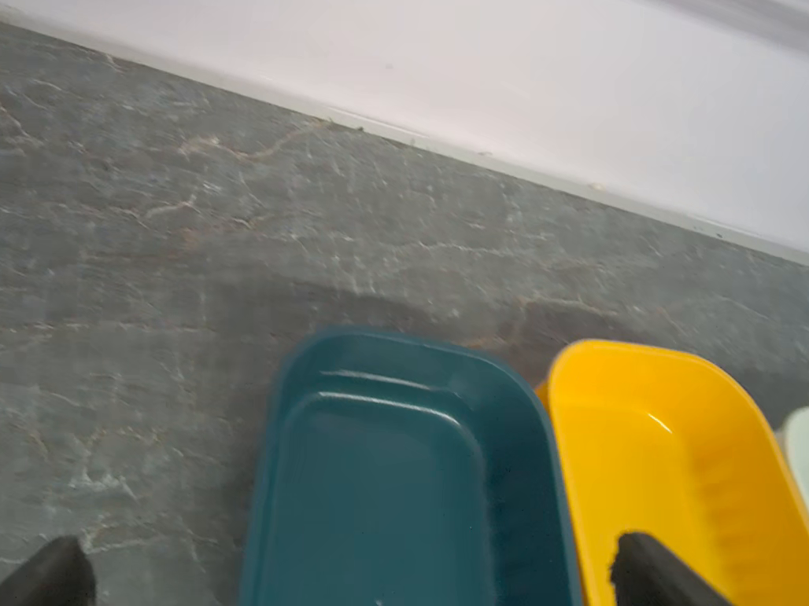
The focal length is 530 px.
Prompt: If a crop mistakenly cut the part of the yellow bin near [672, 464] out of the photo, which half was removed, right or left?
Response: Right.

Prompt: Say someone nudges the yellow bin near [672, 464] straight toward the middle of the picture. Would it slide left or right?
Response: Left.

